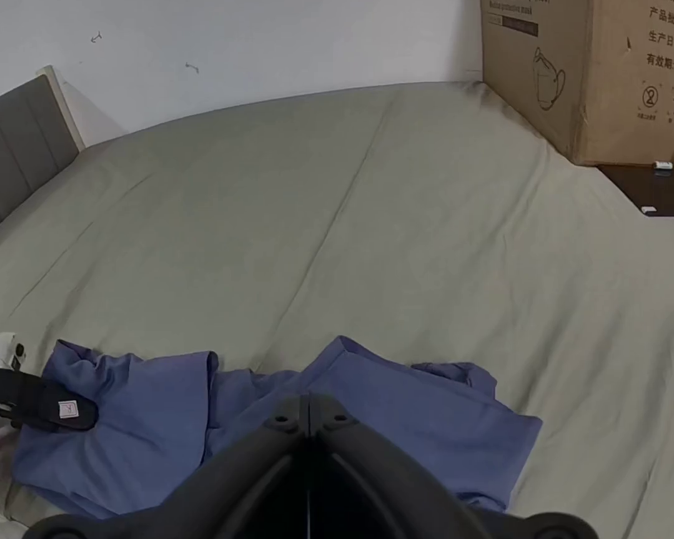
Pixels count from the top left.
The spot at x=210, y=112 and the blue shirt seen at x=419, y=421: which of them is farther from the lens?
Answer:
The spot at x=210, y=112 is further.
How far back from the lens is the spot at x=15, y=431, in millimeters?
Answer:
It's 260 millimeters away.
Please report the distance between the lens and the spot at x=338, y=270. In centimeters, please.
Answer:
It's 39.9 centimeters away.
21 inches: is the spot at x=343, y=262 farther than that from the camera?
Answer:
nope
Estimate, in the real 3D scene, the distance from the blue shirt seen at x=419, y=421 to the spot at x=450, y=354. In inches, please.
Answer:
3.3 inches or so.
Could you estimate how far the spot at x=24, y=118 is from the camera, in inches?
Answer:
32.0 inches or so.
